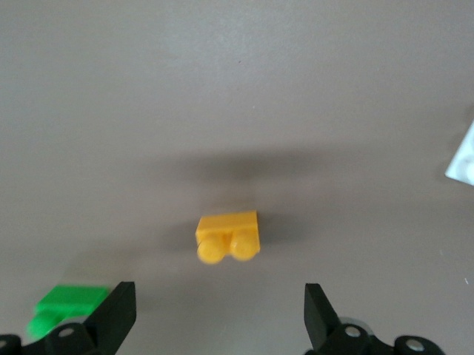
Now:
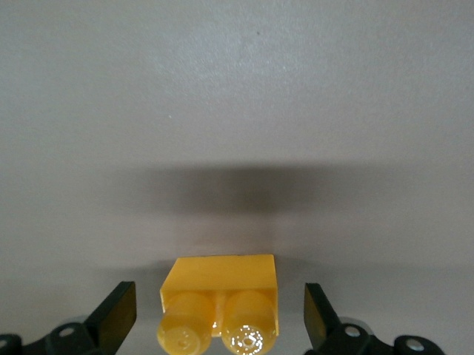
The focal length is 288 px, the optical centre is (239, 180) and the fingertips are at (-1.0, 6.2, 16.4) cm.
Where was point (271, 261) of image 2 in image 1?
[255, 214]
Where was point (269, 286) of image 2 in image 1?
[253, 225]
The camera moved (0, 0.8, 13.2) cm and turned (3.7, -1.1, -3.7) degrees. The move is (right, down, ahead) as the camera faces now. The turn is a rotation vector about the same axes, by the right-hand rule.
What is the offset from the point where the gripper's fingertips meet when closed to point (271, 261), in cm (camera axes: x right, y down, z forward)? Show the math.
In image 1: (255, 214)
Lens distortion: small
Without the rotation = (255, 214) rotated by (-3.7, 1.1, 3.7) degrees = (258, 234)
Disparity in y = 234 - 261 = -27 px
Pixels from centre = 234 - 180 = 54 px
Depth = (focal length × move down - pixels from centre × move ahead) / disparity = (288 × 0.8 - 54 × 13.2) / (-27) = (230.4 - 712.8) / (-27) = -482.4 / (-27) = 17.9 cm
Right of the camera = (x - centre x) × depth / focal length = (271 - 239) × 17.9 / 288 = 2.0 cm
Down from the camera = (y - centre y) × depth / focal length = (261 - 180) × 17.9 / 288 = 5.0 cm
From the fingertips = (right, down, depth) - fingertips = (2.0, 5.0, 17.9) - (-1.0, 6.2, 16.4) = (3.0, -1.2, 1.5) cm
Between the fingers? no
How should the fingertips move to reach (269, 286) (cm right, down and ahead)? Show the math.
In image 1: (253, 225)
Lens distortion: small
Without the rotation = (253, 225) rotated by (-3.7, 1.1, 3.7) degrees = (255, 245)
Disparity in y = 245 - 286 = -41 px
Pixels from centre = 245 - 180 = 65 px
Depth = (focal length × move down - pixels from centre × move ahead) / disparity = (288 × 0.8 - 65 × 13.2) / (-41) = (230.4 - 858) / (-41) = -627.6 / (-41) = 15.3 cm
Right of the camera = (x - centre x) × depth / focal length = (269 - 239) × 15.3 / 288 = 1.6 cm
Down from the camera = (y - centre y) × depth / focal length = (286 - 180) × 15.3 / 288 = 5.6 cm
From the fingertips = (right, down, depth) - fingertips = (1.6, 5.6, 15.3) - (-1.0, 6.2, 16.4) = (2.6, -0.6, -1.1) cm
Between the fingers? maybe
